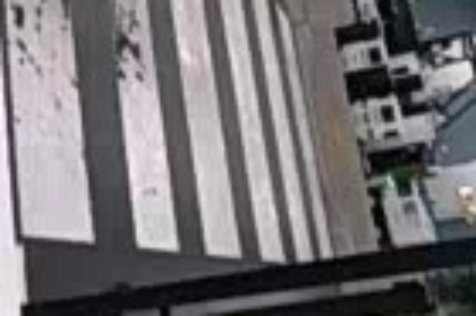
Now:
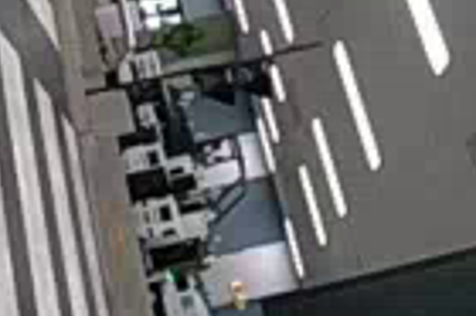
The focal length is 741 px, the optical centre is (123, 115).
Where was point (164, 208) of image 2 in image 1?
[386, 109]
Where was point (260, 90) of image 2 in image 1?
out of view
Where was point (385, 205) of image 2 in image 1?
out of view
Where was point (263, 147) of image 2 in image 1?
out of view
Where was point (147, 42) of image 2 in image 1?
out of view
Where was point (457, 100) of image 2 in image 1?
out of view
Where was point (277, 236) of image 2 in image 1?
out of view
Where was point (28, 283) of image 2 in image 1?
[241, 167]
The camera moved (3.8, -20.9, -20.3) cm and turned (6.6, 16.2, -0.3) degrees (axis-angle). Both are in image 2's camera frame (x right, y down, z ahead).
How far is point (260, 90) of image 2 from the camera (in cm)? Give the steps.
In image 1: out of view, so can't triangulate
Depth by eye ≈ 735.6 cm
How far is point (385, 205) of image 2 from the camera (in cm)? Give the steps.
In image 1: out of view, so can't triangulate
Depth by eye ≈ 669.9 cm
